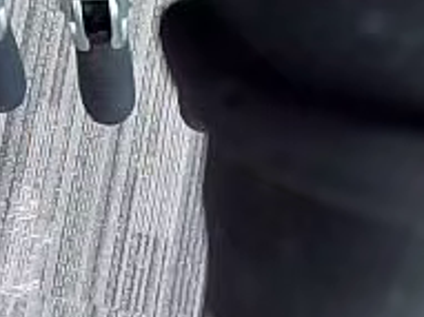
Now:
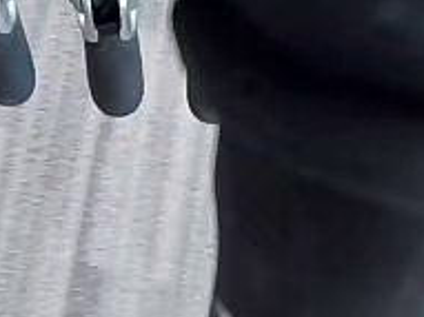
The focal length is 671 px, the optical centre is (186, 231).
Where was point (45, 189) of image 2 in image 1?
hidden
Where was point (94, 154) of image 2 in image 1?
hidden
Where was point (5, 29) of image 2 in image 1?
on the gripper
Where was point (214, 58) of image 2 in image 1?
on the gripper
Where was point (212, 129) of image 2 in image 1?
out of view
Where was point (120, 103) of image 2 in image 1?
on the gripper
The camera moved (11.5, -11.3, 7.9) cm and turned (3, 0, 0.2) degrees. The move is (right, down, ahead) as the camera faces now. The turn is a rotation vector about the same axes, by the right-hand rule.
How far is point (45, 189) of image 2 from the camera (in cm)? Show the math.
Same point in image 1: hidden, so can't triangulate
Depth by eye: about 61.2 cm
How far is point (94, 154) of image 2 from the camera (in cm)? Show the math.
Same point in image 1: hidden, so can't triangulate
Depth by eye: about 63.6 cm
